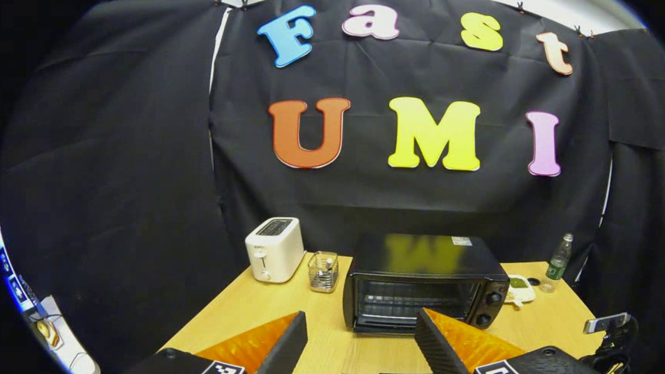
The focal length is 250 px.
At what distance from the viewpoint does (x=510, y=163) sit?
0.68m

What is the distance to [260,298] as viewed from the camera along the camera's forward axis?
1.845ft

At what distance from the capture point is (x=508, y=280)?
319 millimetres

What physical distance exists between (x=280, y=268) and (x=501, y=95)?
97.8cm

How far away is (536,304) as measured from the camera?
0.39 m

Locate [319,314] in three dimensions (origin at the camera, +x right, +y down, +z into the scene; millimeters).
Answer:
(-41, 334, 499)

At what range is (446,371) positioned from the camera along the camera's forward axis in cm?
6.8

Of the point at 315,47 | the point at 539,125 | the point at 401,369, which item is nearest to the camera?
the point at 401,369

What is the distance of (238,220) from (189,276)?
0.34 metres

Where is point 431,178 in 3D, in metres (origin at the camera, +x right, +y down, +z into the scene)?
(0.331, -0.037, 0.776)

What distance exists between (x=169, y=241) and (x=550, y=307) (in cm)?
121.1

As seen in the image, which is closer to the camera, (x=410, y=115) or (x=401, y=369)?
(x=401, y=369)

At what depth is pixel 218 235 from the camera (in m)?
0.94

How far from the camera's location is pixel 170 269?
0.71m

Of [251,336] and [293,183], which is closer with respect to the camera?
[251,336]

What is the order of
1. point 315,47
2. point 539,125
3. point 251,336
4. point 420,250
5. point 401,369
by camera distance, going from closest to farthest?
point 251,336
point 401,369
point 420,250
point 539,125
point 315,47

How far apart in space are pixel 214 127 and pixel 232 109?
10.7cm

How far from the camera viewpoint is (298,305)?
536mm

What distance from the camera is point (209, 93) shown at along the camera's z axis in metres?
0.85

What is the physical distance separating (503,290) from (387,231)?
0.53m

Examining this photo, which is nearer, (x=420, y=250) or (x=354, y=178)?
(x=420, y=250)

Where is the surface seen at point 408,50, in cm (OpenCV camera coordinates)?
(24.9, -57.9, 73.5)

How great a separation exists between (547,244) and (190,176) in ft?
4.65
